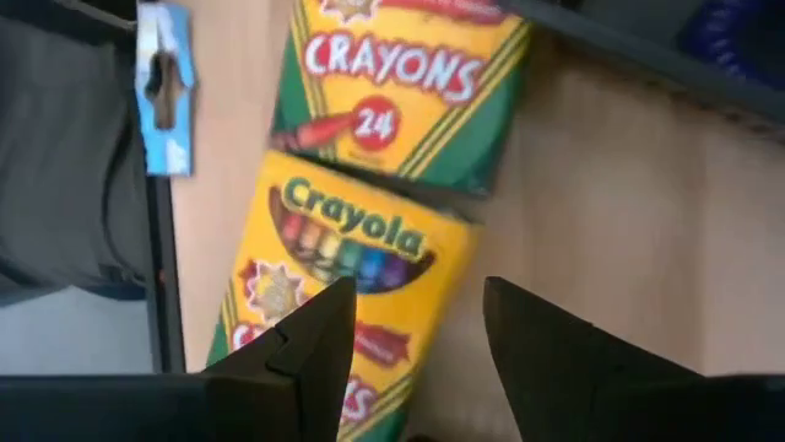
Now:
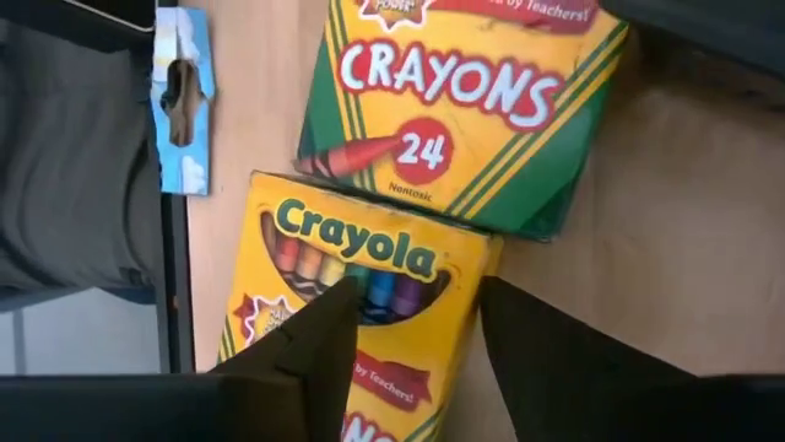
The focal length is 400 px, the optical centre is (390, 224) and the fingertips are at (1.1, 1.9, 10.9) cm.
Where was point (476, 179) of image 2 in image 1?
[419, 146]
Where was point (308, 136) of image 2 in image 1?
[279, 115]
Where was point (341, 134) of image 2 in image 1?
[307, 112]
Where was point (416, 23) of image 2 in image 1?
[367, 18]
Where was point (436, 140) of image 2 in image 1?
[386, 114]
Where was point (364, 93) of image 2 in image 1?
[326, 77]
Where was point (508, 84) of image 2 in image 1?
[442, 67]
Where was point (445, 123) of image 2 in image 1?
[393, 100]
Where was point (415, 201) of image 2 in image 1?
[369, 166]
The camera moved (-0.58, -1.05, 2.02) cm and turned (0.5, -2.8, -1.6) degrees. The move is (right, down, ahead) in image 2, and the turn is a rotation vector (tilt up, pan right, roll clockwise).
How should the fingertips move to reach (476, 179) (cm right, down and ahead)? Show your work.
Match in image 1: (419, 146)
Lens distortion: small
Corrected for the turn = (419, 146) rotated by (-0.5, 2.8, 1.6) degrees = (441, 150)
Shift in x = 441 − 476 = -35 px
Pixels from centre = 441 − 390 = 51 px
Depth = (focal length × move right − pixels from centre × move ahead) / shift = (400 × (-0.58) − 51 × 2.02) / (-35) = (-232 − 103.02) / (-35) = -335.02 / (-35) = 9.6 cm
Right of the camera = (x − centre x) × depth / focal length = (476 − 390) × 9.6 / 400 = 2.1 cm
Down from the camera = (y − centre y) × depth / focal length = (179 − 224) × 9.6 / 400 = -1.1 cm
From the fingertips = (right, down, depth) − fingertips = (2.1, -1.1, 9.6) − (1.1, 1.9, 10.9) = (1.0, -3.0, -1.3) cm
Would the fingertips close on that exact spot? no
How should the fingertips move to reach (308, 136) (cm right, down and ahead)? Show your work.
Match in image 1: (279, 115)
Lens distortion: small
Corrected for the turn = (279, 115) rotated by (-0.5, 2.8, 1.6) degrees = (303, 117)
Shift in y = 117 − 136 = -19 px
Pixels from centre = 117 − 224 = -107 px
Depth = (focal length × move down − pixels from centre × move ahead) / shift = (400 × (-1.05) − (-107) × 2.02) / (-19) = (-420 − (-216.14)) / (-19) = -203.86 / (-19) = 10.7 cm
Right of the camera = (x − centre x) × depth / focal length = (308 − 390) × 10.7 / 400 = -2.2 cm
Down from the camera = (y − centre y) × depth / focal length = (136 − 224) × 10.7 / 400 = -2.4 cm
From the fingertips = (right, down, depth) − fingertips = (-2.2, -2.4, 10.7) − (1.1, 1.9, 10.9) = (-3.3, -4.3, -0.2) cm
Would the fingertips close on that exact spot? no
